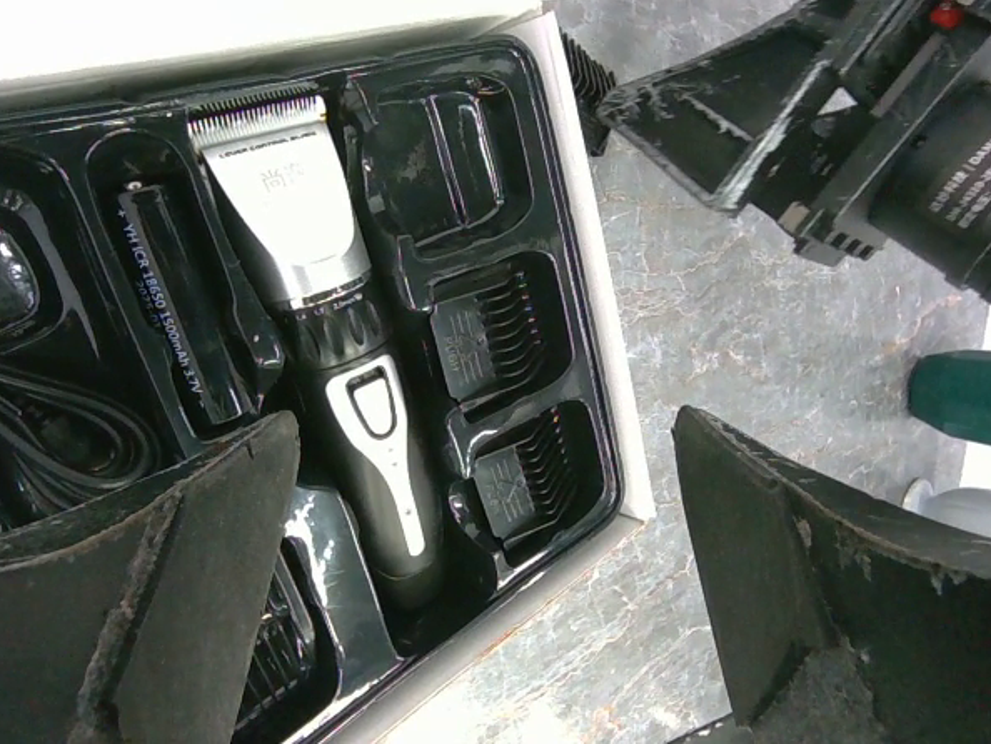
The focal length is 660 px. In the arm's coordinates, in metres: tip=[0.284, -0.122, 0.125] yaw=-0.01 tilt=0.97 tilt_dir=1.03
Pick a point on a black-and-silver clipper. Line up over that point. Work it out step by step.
Black-and-silver clipper: at (267, 147)
Going straight down, the gripper lands at: (360, 391)
Offset right in the picture ~ -0.024 m
Offset up in the picture ~ 0.073 m
Picture right, in the arm's axes = (cos(yaw), sin(yaw)) = (cos(-0.01), sin(-0.01)) = (1.000, -0.010)
Picture up, in the arm's axes = (-sin(yaw), cos(yaw)) = (0.010, 1.000)
Move = offset right * picture right + offset up * picture up = -0.024 * (1.000, -0.010) + 0.073 * (0.010, 1.000) = (-0.023, 0.073) m
Target = tip + move = (0.284, -0.122) + (-0.023, 0.073) = (0.261, -0.049) m
Length of the move = sqrt((-0.023)**2 + 0.073**2) = 0.077 m
Lined up already (within 0.02 m)? 0.077 >= 0.02, so no
